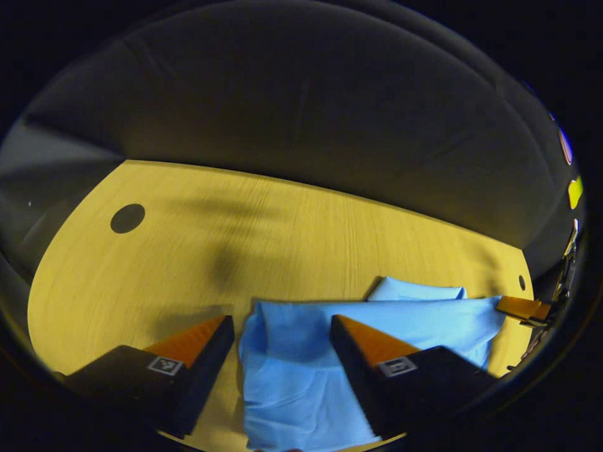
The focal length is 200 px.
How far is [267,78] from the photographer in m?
0.142

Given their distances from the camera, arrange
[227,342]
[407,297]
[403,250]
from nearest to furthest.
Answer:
[227,342] < [407,297] < [403,250]

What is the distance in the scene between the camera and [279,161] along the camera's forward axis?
267 mm

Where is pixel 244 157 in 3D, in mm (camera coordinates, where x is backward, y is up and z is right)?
(-265, 112, -81)

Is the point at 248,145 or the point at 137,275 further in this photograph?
the point at 248,145

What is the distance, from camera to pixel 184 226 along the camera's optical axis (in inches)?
9.20

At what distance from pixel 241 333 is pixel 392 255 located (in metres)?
0.231

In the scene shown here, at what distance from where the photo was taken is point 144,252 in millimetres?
195

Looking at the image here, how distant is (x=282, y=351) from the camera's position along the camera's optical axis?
151 millimetres

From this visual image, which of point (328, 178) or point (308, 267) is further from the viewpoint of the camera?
point (328, 178)

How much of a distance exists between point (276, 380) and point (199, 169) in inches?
14.03

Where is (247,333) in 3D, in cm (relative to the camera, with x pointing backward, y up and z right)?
(-16.0, -11.5, -4.9)

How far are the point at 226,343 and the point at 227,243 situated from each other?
14.1 cm

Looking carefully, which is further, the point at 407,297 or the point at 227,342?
the point at 407,297

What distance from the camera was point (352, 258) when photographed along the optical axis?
25.4cm

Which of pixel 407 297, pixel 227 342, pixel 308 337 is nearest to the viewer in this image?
pixel 227 342

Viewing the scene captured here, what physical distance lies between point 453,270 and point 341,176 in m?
0.276

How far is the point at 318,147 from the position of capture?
0.767 ft

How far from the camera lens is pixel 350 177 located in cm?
28.6

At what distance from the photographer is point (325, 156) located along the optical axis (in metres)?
0.249

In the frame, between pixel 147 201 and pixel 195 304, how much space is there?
0.201 m

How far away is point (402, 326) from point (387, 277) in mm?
75

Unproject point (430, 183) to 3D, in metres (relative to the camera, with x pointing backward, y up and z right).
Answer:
(-0.259, 0.075, 0.202)
